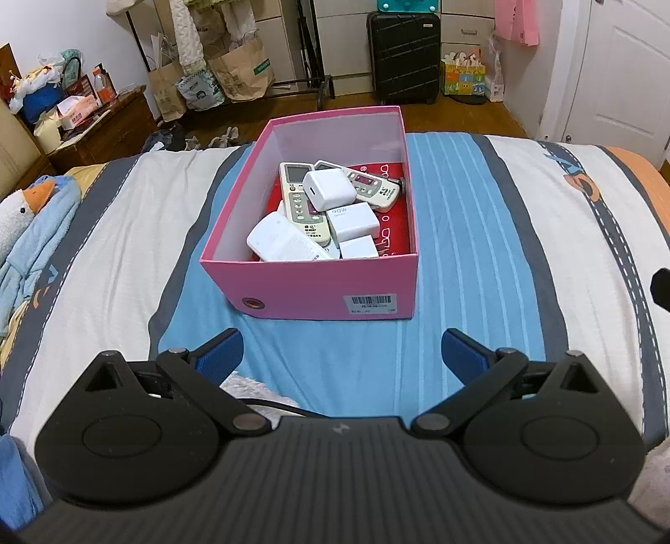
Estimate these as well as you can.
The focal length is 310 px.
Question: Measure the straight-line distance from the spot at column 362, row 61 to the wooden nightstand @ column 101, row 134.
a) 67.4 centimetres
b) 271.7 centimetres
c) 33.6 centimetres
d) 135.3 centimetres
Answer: d

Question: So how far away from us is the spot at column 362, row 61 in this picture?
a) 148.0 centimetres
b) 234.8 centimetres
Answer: a

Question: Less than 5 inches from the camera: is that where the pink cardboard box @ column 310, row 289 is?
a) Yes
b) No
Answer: b

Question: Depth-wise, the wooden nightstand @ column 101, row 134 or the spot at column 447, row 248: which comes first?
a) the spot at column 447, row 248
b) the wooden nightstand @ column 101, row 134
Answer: a

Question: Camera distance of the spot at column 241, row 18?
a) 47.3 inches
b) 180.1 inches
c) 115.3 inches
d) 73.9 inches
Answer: a

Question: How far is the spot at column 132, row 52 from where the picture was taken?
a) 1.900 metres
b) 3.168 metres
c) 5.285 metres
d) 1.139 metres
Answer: d

